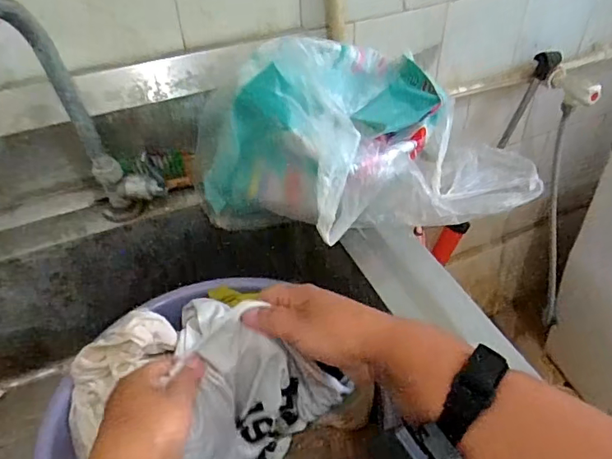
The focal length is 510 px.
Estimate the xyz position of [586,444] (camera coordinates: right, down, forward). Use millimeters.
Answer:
(169, 130, 294)

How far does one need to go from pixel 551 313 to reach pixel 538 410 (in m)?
0.893

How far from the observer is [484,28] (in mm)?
779

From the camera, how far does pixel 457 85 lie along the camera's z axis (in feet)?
2.660

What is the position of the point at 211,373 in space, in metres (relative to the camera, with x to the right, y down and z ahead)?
(-0.075, 0.116, 0.407)

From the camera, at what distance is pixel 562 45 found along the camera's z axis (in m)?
0.851

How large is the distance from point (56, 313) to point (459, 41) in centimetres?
67.3

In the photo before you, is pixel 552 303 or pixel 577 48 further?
pixel 552 303

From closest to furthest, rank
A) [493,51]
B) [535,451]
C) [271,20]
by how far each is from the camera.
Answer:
[535,451]
[271,20]
[493,51]

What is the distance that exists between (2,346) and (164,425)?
396 mm

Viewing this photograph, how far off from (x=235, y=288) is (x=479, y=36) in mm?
539

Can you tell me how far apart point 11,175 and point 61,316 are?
6.90 inches

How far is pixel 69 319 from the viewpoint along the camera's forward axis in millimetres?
638

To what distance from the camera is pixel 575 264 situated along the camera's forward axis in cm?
101.0

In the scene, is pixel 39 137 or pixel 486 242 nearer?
pixel 39 137

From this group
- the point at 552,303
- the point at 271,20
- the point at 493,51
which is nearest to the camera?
the point at 271,20

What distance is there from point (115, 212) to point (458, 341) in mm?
415

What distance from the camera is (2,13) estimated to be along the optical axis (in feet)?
1.299

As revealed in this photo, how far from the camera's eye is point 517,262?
4.067 feet

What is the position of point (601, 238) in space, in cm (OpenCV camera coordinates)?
(55.0, 1.8, 92.3)

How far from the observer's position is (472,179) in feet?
1.857

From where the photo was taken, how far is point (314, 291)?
389 millimetres

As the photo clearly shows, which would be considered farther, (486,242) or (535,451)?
(486,242)
